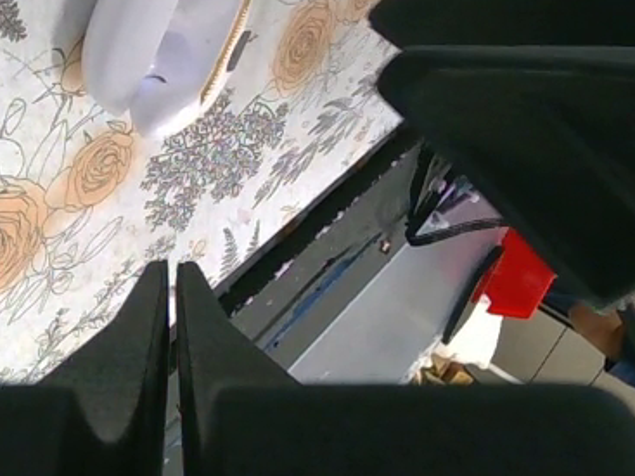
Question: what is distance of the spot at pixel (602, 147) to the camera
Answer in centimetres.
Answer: About 18.4 cm.

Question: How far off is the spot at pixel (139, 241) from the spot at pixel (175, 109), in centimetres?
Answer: About 7.7 cm.

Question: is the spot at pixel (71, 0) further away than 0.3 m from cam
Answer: No.

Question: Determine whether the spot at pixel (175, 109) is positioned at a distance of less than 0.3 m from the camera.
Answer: Yes.

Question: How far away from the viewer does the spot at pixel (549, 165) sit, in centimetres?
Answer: About 18.9 cm.

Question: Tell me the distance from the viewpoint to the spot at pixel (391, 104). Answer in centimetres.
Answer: About 18.4 cm.

